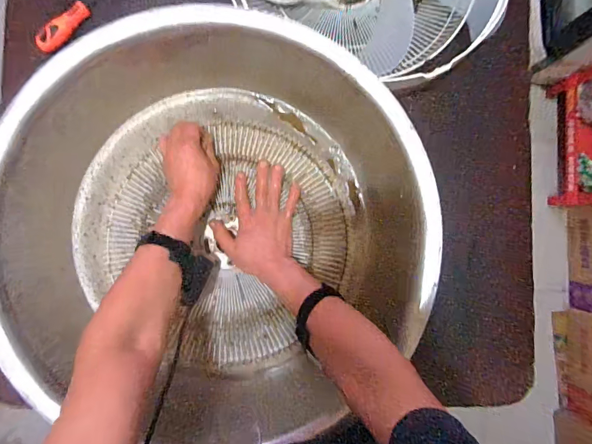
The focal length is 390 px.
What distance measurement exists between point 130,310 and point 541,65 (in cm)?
143.5

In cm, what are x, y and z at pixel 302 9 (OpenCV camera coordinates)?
(1.1, -38.2, 69.2)

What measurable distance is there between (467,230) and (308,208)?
0.37 meters

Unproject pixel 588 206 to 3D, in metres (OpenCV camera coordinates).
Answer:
(0.948, -0.052, 1.299)

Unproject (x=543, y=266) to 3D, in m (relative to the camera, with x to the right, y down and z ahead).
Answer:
(0.904, 0.162, 1.474)

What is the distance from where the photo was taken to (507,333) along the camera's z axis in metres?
0.76

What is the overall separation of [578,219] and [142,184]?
4.549 feet

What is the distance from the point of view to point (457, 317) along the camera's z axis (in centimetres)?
83.8

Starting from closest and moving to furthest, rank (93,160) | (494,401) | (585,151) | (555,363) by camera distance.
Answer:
(93,160)
(494,401)
(585,151)
(555,363)

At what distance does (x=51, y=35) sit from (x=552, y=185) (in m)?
1.59

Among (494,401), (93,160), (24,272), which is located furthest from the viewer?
(494,401)

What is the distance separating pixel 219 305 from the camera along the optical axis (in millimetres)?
634

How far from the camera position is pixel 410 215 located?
57.9 cm

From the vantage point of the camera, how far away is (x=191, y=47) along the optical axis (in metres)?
0.65

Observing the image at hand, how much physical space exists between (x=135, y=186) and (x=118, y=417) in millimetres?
381

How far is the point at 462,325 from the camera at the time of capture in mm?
827

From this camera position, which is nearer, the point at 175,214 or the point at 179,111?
the point at 175,214

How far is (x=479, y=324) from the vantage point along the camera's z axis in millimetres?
802

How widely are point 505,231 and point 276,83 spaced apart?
0.52 m

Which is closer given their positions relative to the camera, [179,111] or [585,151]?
[179,111]

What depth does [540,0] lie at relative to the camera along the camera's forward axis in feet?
3.96

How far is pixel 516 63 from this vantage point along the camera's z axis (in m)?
0.73
